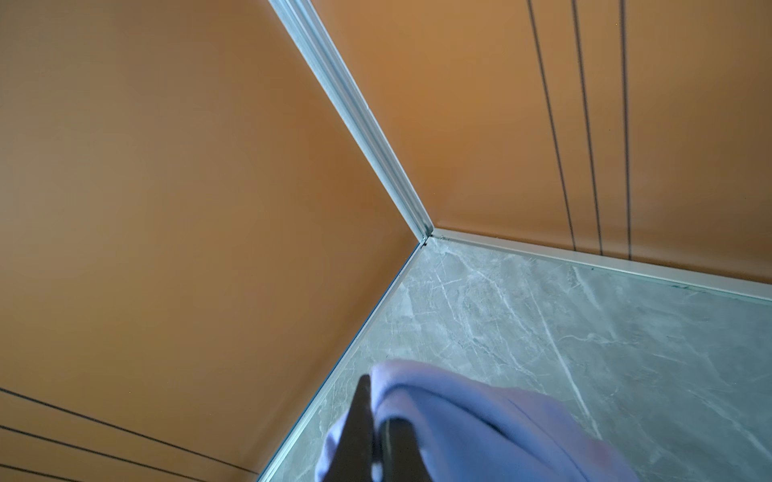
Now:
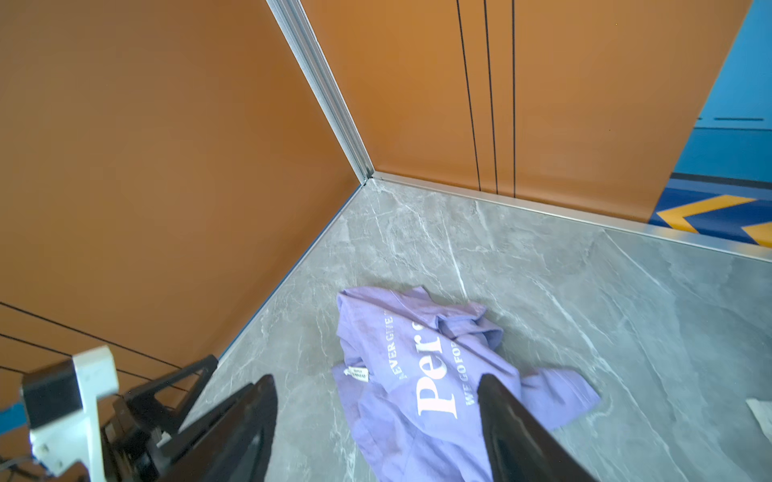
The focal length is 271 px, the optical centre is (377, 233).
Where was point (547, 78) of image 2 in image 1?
[686, 115]
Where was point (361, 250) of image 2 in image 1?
[428, 329]
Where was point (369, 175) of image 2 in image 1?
[429, 233]
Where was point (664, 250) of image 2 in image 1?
out of view
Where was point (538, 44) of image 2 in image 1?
[669, 76]
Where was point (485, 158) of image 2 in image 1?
[582, 214]
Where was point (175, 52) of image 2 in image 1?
[234, 144]
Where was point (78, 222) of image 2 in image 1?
[143, 323]
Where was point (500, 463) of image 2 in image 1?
on the gripper
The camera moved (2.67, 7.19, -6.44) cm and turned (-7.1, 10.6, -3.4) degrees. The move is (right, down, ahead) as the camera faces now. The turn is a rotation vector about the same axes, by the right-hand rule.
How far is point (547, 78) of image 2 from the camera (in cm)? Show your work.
Same point in image 1: (686, 115)
Lens distortion: small, but non-square pixels can throw off triangulation
Estimated depth ≈ 37.2 cm
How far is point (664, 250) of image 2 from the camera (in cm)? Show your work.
Same point in image 1: out of view, so can't triangulate
Estimated depth ≈ 38.2 cm
